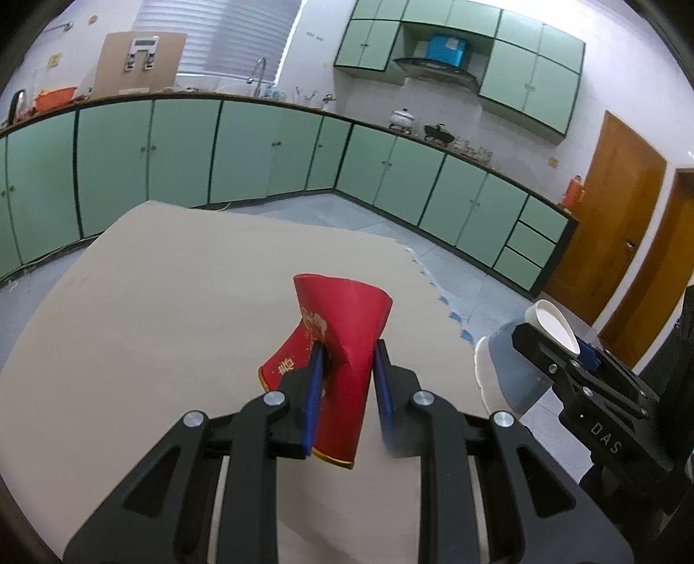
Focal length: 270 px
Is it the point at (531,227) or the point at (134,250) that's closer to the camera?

point at (134,250)

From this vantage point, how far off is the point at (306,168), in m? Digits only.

2.06

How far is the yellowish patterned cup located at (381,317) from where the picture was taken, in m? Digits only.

Yellowish patterned cup not found.

